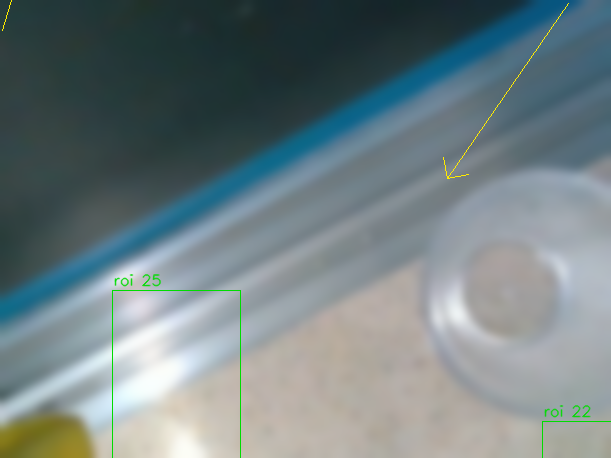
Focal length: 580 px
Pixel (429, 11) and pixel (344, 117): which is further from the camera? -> pixel (344, 117)
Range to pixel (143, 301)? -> approximately 11.1 inches
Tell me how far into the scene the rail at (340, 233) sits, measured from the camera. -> approximately 10.4 inches
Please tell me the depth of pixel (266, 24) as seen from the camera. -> approximately 7.1 inches
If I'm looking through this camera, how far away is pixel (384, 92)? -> approximately 10.6 inches
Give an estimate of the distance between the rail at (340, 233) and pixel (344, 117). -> approximately 2.2 inches
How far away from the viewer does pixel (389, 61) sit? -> approximately 9.9 inches
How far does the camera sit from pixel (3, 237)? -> approximately 9.3 inches
